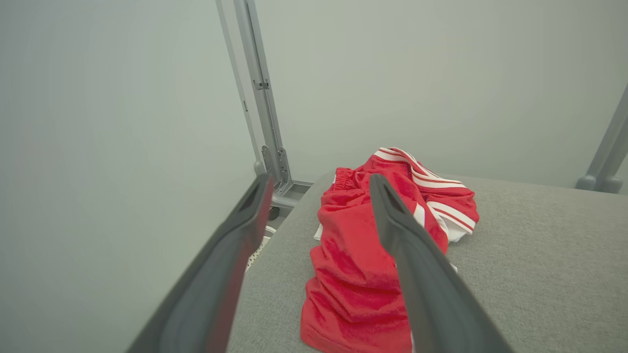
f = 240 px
Which of the surface at x=138, y=90 and the surface at x=537, y=121 is at the greater distance from the camera? Reply in plain English. The surface at x=537, y=121.
Tell which is farther away: the surface at x=215, y=14 or the surface at x=155, y=221. Reply in plain English. I think the surface at x=215, y=14.
What depth does the camera see the surface at x=209, y=121 at? Reply in plain English. About 59.5 cm from the camera.
How far back from the lens is the surface at x=190, y=142? Reply in plain English. Approximately 54.6 cm.
Estimate, in the real 3D scene, the distance from the surface at x=537, y=121 to the surface at x=215, y=14. Reply in plain English. The distance is about 83.9 cm.
Distance of the surface at x=153, y=59 relative to the surface at x=138, y=90? Reply in plain English. 7.1 cm or so.
